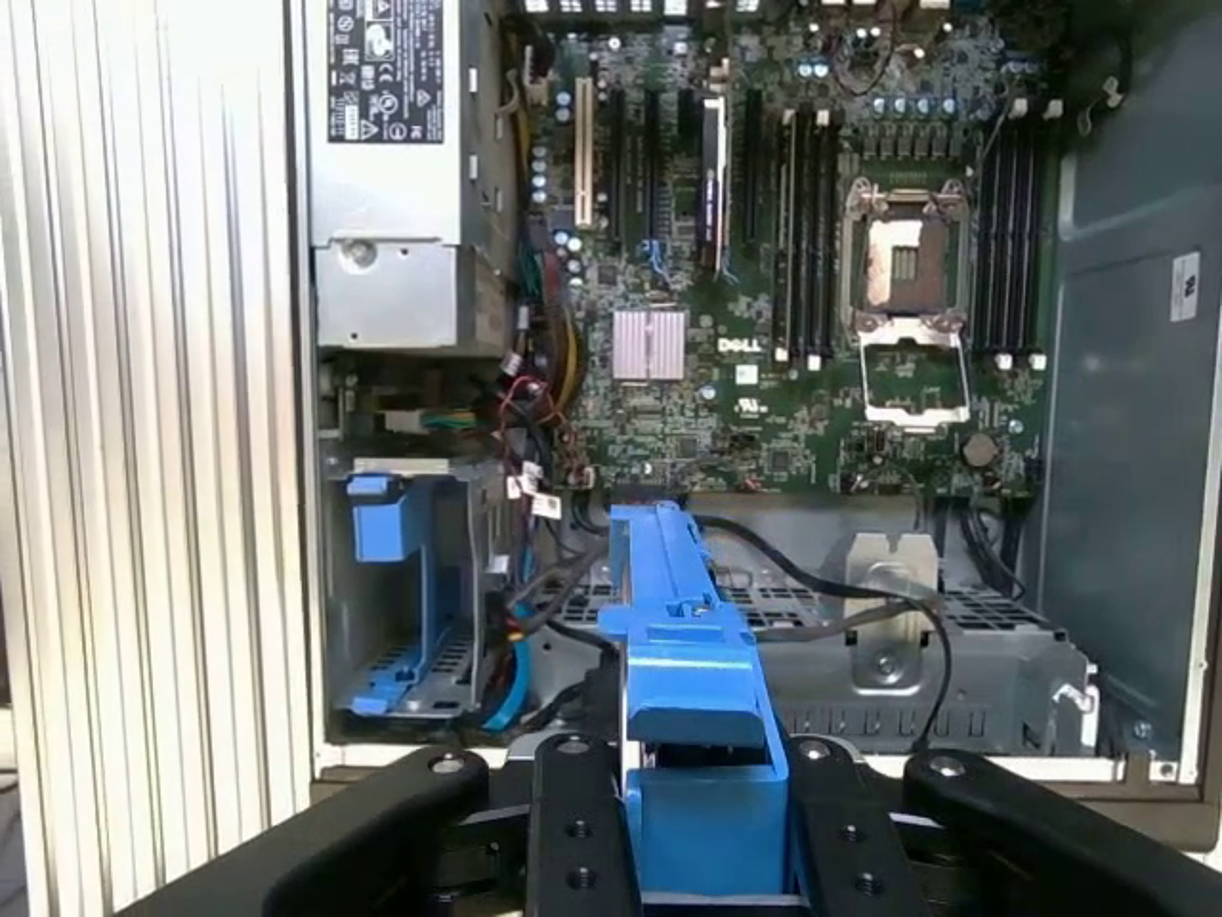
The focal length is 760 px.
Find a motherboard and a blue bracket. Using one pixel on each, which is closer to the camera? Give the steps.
Motherboard: pixel (795, 205), depth ≈ 46.1 cm
Blue bracket: pixel (707, 826), depth ≈ 10.3 cm
Comparison: 10.3 < 46.1
Closer: blue bracket
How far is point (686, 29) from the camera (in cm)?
45.7
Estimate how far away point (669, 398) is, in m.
0.480
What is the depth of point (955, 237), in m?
0.463
